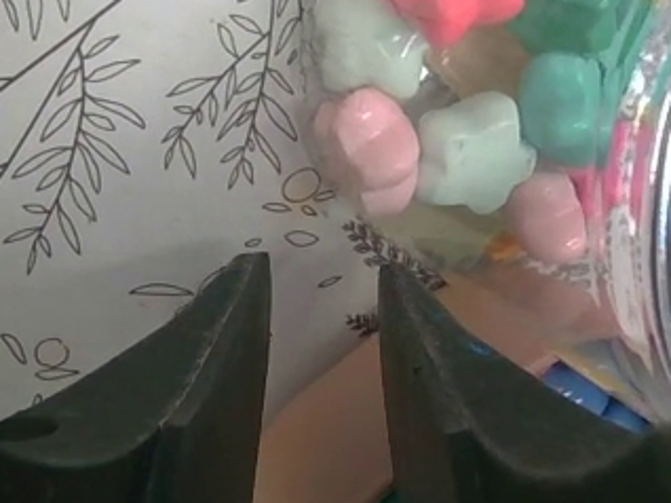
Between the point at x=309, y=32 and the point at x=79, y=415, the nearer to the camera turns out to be the point at x=79, y=415.
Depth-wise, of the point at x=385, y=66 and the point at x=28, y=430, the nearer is the point at x=28, y=430.
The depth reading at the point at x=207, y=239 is 159 mm.
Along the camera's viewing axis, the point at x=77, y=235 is 148 mm out.
